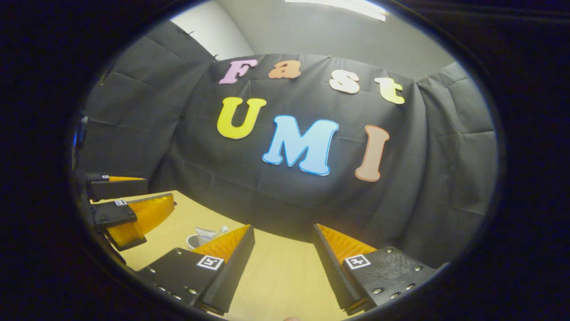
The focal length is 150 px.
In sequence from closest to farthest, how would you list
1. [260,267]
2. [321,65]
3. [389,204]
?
[260,267], [389,204], [321,65]

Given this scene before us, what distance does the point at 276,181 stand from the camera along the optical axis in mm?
701

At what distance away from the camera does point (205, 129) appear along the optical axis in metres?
0.809

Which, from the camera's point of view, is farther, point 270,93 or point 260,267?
point 270,93

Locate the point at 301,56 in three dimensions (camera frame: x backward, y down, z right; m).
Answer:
(-0.796, -0.946, 0.123)

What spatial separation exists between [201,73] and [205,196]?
1.121m

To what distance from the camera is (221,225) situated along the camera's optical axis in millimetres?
524

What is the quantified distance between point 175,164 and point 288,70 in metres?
1.084

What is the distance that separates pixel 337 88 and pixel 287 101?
0.336m

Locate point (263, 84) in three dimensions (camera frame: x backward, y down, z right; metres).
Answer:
(-0.800, -0.602, -0.148)

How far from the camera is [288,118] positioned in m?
0.732

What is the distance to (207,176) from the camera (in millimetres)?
768

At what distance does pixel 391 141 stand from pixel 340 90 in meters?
0.456

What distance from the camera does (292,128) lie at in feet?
2.370

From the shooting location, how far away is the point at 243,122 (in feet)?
2.536

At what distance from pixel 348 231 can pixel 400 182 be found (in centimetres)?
42.4

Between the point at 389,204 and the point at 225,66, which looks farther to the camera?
the point at 225,66

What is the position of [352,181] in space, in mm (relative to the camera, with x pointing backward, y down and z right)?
(-651, 96, 330)

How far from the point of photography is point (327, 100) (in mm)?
723

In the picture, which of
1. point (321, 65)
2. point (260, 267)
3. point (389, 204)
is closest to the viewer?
point (260, 267)

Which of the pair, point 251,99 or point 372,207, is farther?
point 251,99

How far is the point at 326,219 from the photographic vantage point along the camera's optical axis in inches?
25.43

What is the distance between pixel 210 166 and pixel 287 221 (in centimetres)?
56.7
